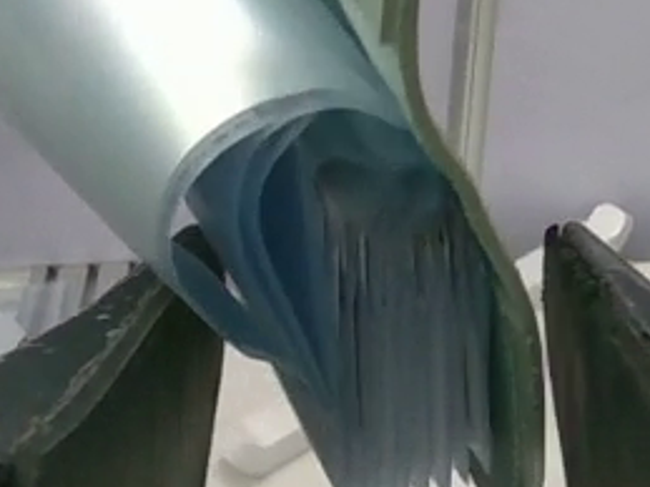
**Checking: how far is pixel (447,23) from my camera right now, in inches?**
about 28.3 inches

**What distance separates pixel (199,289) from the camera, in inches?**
about 4.8 inches

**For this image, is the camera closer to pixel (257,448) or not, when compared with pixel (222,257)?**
no

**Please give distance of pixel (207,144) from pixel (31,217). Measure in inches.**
about 28.1 inches

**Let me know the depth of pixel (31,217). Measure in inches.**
about 31.5 inches

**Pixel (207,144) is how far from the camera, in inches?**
about 4.5 inches

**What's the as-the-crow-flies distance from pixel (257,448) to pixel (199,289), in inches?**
about 20.8 inches

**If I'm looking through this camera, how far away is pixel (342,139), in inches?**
about 5.0 inches

